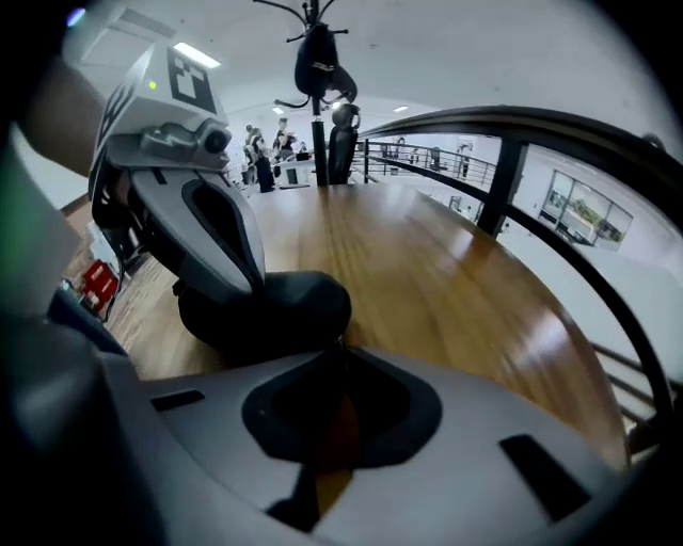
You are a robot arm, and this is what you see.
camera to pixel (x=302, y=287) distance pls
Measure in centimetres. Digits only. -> 10.2
